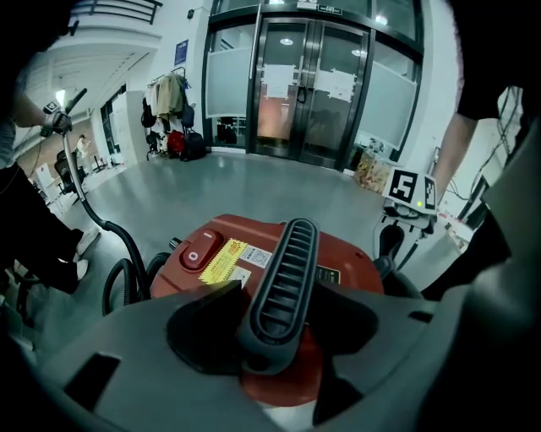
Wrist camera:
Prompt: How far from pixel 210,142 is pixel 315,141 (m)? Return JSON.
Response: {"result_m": 1.98}

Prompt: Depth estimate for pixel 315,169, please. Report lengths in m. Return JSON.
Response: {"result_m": 1.92}

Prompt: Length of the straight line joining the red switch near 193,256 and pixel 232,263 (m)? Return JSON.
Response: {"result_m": 0.04}

